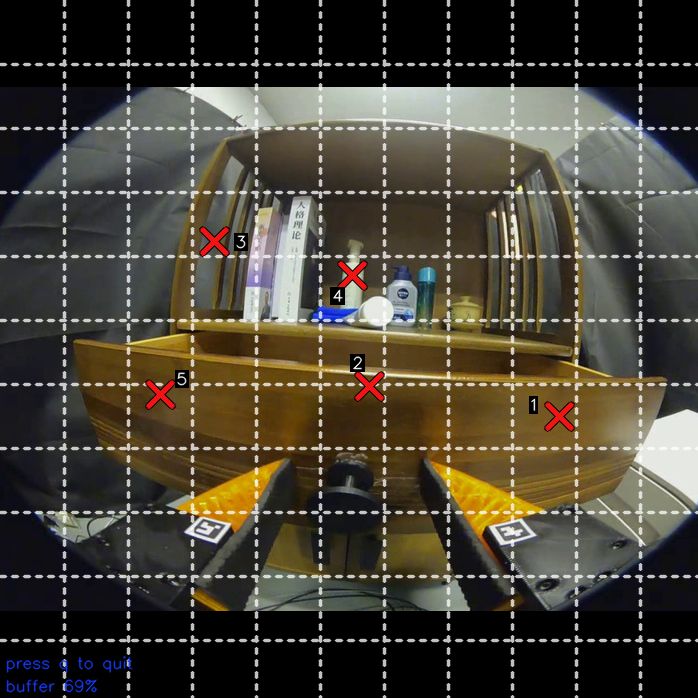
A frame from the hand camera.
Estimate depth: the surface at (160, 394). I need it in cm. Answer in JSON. {"answer_cm": 14.2}
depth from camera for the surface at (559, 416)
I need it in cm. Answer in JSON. {"answer_cm": 12.0}
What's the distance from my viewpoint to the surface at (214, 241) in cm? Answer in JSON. {"answer_cm": 78.4}
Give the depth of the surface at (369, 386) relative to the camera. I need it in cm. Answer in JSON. {"answer_cm": 12.8}
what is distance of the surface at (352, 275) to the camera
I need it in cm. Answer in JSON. {"answer_cm": 51.5}
